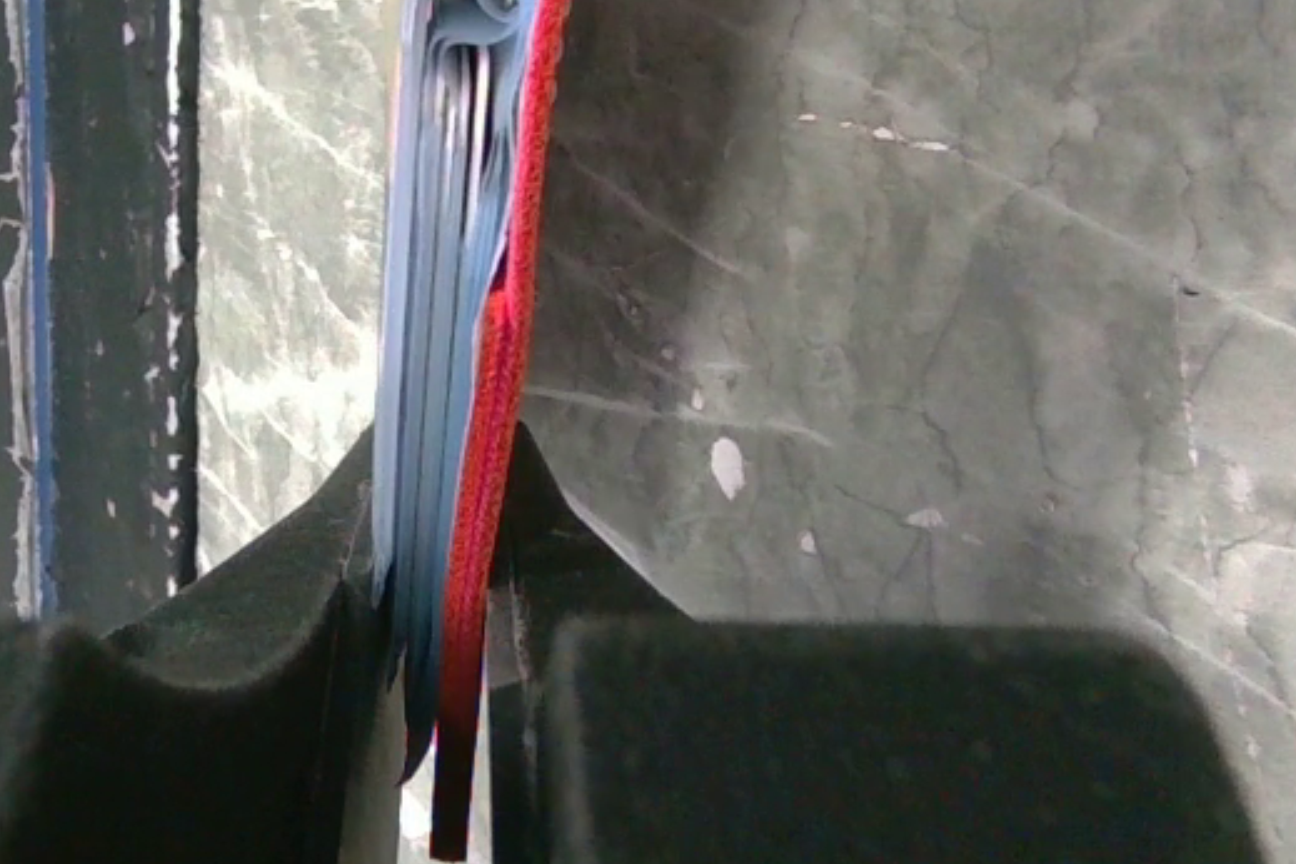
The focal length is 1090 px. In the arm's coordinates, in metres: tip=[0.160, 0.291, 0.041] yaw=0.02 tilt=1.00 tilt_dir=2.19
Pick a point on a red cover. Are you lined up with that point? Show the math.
Red cover: pixel (508, 318)
Going straight down, the gripper lands at: (589, 409)
Gap right in the image ~ 0.051 m, ignoring height (the point only appears left of the landing spot because of the viewpoint)
Gap up in the image ~ 0.025 m
Image right, in the arm's axes = (cos(yaw), sin(yaw)) = (cos(0.02), sin(0.02)) = (1.000, 0.020)
Image up, in the arm's axes = (-sin(yaw), cos(yaw)) = (-0.020, 1.000)
Move = gap right * image right + gap up * image up = 0.051 * (1.000, 0.020) + 0.025 * (-0.020, 1.000) = (0.050, 0.026) m
New position = tip + move = (0.160, 0.291) + (0.050, 0.026) = (0.210, 0.317) m
Length of the move = sqrt(0.050**2 + 0.026**2) = 0.056 m
Lined up (within 0.02 m)? 0.056 >= 0.02, so no
